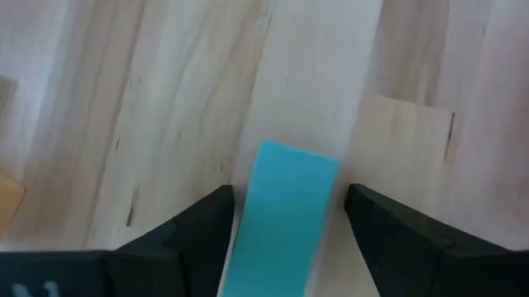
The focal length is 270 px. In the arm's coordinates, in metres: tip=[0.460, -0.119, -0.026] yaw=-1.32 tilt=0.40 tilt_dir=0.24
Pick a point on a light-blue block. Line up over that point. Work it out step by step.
Light-blue block: pixel (281, 215)
Where the gripper would land: (294, 195)
Error right in the picture ≈ -0.008 m
Error up in the picture ≈ -0.001 m
Picture right, in the arm's axes = (cos(yaw), sin(yaw)) = (cos(-1.32), sin(-1.32)) = (0.248, -0.969)
Picture up, in the arm's axes = (-sin(yaw), cos(yaw)) = (0.969, 0.248)
Move = error right × picture right + error up × picture up = -0.008 × (0.248, -0.969) + (-0.001) × (0.969, 0.248) = (-0.003, 0.008) m
Target = tip + move = (0.460, -0.119) + (-0.003, 0.008) = (0.457, -0.111) m
Distance to move = √((-0.003)² + 0.008²) = 0.009 m
Already lined up (within 0.02 m)? 0.009 < 0.02, so yes
